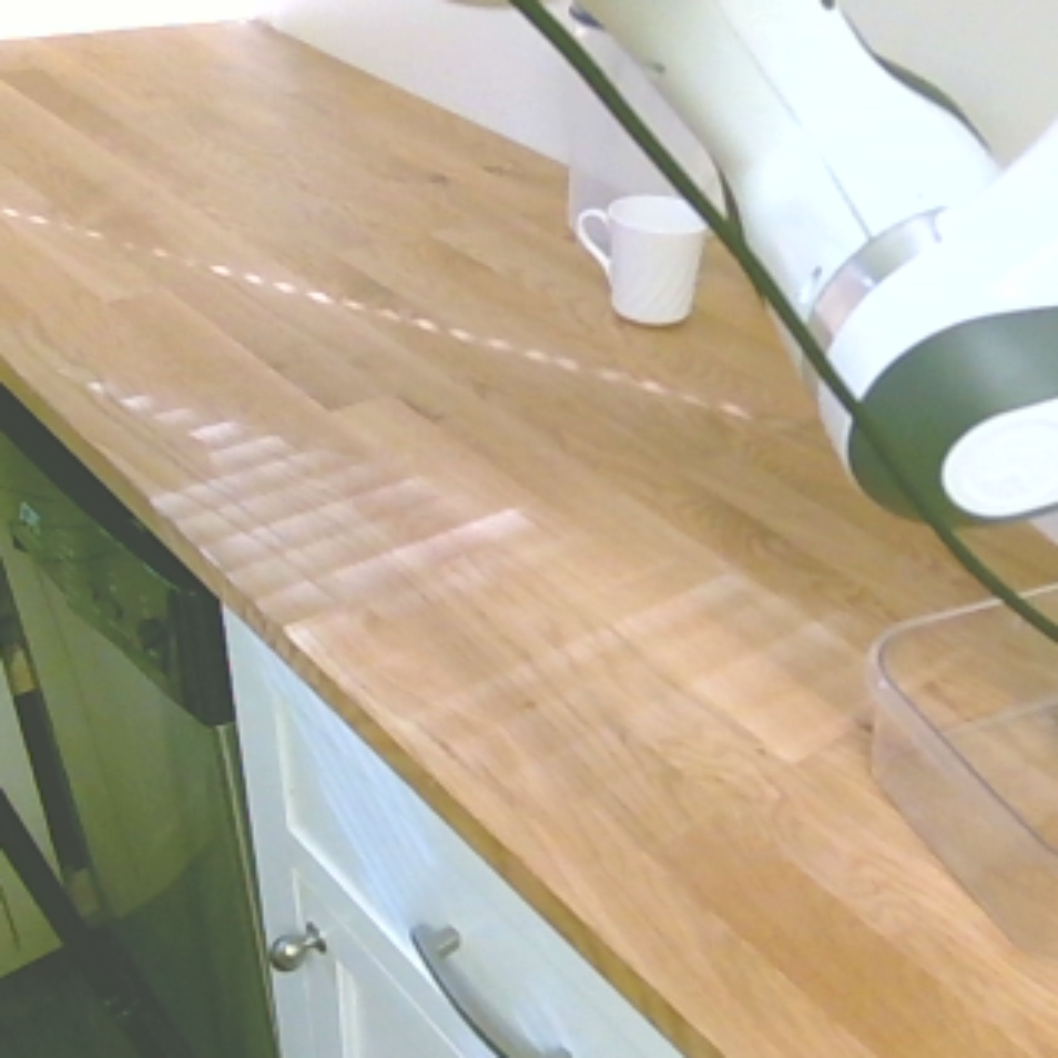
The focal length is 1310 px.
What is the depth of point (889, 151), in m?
0.437
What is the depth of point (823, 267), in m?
0.429
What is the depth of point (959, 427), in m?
0.385
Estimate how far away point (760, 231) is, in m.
0.467
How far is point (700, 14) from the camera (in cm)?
39.9
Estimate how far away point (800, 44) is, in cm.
41.9
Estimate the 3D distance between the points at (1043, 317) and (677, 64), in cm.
14.1
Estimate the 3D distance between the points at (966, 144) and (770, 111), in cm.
6.9
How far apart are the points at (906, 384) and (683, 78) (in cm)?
12.5
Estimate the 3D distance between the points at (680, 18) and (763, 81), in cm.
3.9
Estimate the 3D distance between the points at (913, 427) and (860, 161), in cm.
10.8
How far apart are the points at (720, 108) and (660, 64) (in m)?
0.027
